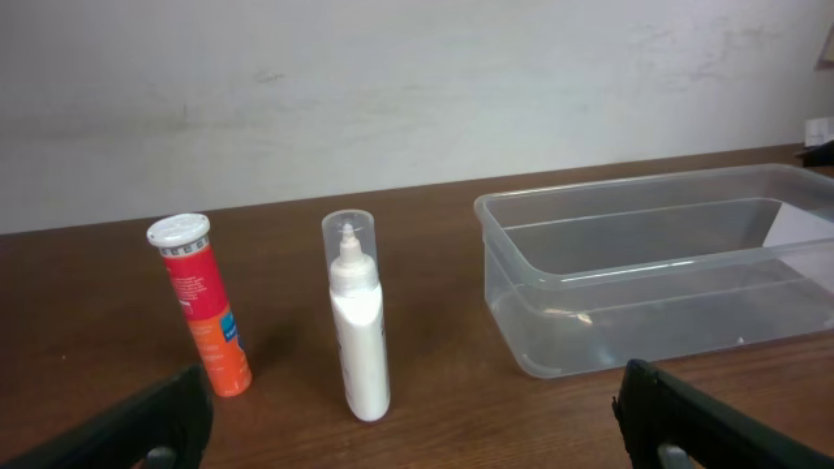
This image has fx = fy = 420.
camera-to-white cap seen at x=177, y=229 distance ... 0.25 metres
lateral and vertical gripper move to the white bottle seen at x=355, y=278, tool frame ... left: 0.03 metres and down: 0.05 metres
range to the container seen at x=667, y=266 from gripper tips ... 0.24 metres
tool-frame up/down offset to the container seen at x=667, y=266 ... down: 0.06 metres
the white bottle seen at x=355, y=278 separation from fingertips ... 0.15 metres
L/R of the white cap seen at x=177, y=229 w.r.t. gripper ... left
